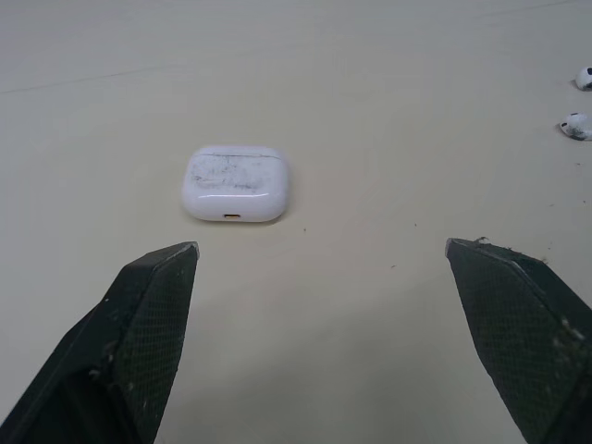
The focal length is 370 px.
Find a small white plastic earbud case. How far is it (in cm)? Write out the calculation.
Position in the image: (233, 184)
Edge pixels: (183, 184), (288, 184)
Apparent span = 288 - 183 = 105 px
True span ≈ 4.7 cm
Distance = focal length × true span / apparent span = 370 × 4.7 / 105 = 16.6 cm
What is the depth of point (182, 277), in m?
0.087
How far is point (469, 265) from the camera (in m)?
0.091
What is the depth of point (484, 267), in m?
0.083
